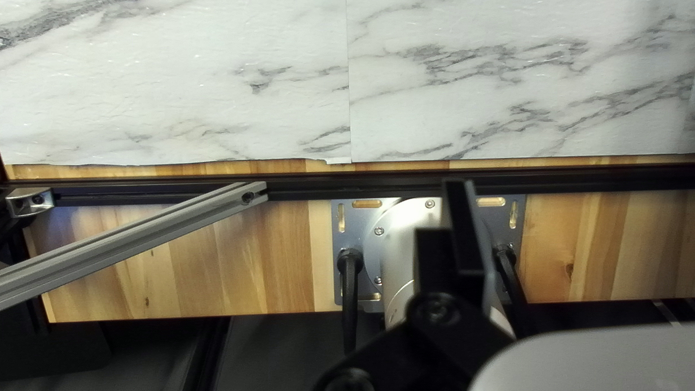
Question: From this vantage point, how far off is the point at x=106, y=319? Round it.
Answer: 62cm

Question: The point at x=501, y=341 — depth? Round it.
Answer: 9cm

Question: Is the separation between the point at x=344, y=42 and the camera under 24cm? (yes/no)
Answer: no

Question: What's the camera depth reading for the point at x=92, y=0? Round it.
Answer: 48cm

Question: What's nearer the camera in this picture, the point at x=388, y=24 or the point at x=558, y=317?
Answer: the point at x=388, y=24

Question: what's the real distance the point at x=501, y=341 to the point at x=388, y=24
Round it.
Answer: 43cm

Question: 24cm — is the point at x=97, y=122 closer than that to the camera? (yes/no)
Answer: no

